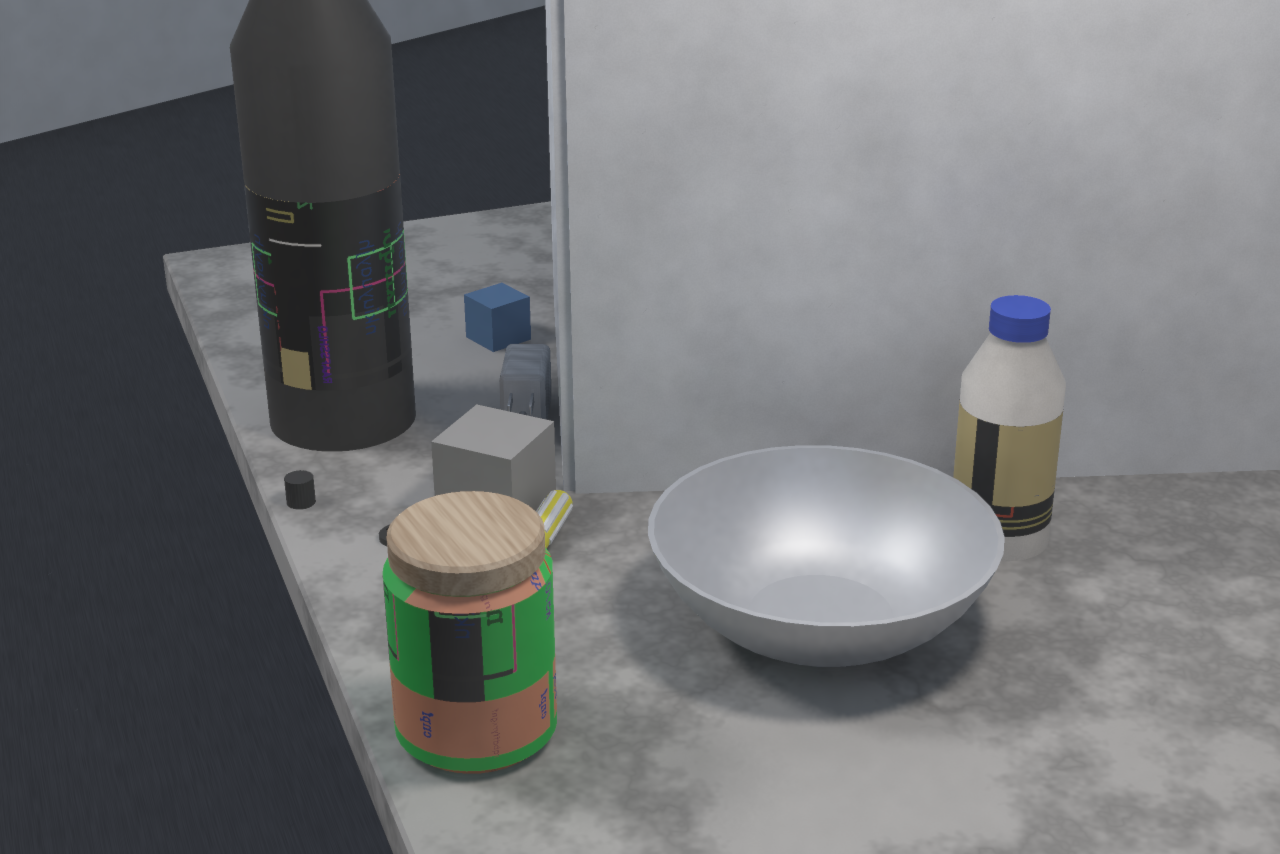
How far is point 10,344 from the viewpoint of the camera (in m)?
2.75

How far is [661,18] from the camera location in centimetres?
94.3

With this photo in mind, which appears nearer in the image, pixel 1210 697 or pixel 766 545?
pixel 1210 697

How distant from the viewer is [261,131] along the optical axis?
1.03 meters

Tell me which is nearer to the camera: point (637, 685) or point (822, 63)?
point (637, 685)

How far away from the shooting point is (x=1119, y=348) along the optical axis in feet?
3.42

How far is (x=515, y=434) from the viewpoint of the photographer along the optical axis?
1023 millimetres

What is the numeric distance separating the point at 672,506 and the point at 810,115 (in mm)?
213

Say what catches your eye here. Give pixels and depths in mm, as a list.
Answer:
- jar (470,631): 799 mm
- charger (526,380): 1113 mm

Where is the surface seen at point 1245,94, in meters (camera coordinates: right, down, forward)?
(0.314, -0.172, 0.980)

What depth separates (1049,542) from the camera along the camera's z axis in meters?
1.01

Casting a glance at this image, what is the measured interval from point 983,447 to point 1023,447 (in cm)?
2.0

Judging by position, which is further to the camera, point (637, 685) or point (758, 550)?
point (758, 550)

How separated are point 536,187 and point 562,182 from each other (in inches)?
93.09

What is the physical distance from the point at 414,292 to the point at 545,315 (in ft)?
0.33

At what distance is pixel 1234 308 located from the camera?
1036 millimetres

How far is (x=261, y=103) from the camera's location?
1.02 m

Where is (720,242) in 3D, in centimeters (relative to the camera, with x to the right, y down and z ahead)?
(4.3, -9.8, 100.0)
